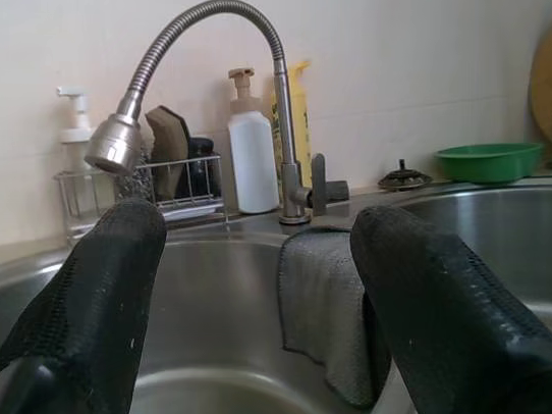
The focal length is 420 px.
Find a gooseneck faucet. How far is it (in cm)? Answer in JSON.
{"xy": [207, 8], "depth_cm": 42.1}
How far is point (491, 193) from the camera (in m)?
0.510
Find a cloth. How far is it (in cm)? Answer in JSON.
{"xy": [322, 308], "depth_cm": 37.1}
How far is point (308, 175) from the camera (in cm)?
56.8
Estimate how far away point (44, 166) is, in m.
0.521
